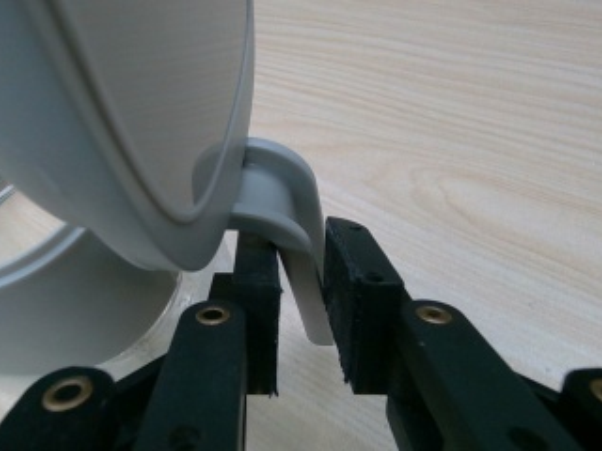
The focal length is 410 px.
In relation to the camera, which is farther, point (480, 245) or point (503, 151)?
point (503, 151)

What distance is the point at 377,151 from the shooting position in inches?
8.58

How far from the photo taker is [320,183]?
20.7cm

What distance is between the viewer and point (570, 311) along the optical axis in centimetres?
16.0

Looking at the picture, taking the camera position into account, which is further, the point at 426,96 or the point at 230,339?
the point at 426,96

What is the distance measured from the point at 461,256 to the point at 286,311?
0.076 meters

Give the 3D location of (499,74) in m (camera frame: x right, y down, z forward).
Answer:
(0.116, -0.089, 0.250)

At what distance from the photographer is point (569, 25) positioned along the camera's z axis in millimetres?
275

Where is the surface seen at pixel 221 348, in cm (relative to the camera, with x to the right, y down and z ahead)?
(-1.2, 1.9, 6.1)

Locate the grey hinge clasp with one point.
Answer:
(281, 185)

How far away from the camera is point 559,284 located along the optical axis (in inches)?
6.57

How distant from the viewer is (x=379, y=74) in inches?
10.19

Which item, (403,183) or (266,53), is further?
(266,53)

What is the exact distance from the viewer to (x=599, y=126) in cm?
21.8

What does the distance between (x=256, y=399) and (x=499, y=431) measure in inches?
4.32

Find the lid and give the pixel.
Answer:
(100, 104)

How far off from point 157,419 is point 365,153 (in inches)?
7.39

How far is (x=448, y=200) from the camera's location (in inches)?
7.70

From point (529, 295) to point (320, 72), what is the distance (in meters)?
0.177
